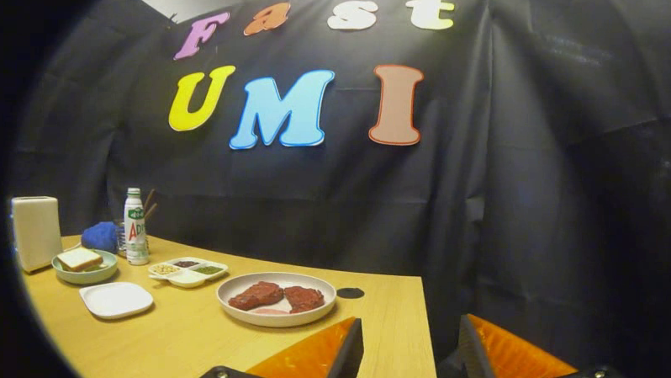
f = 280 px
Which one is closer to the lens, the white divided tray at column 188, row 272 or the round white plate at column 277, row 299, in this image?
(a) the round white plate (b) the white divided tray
a
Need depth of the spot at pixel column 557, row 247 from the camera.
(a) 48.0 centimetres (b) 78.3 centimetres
a
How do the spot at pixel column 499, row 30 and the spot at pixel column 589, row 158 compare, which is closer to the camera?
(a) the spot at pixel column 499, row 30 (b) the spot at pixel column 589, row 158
b
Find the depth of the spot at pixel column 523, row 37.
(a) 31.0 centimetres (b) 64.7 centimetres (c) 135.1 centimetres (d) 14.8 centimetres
b
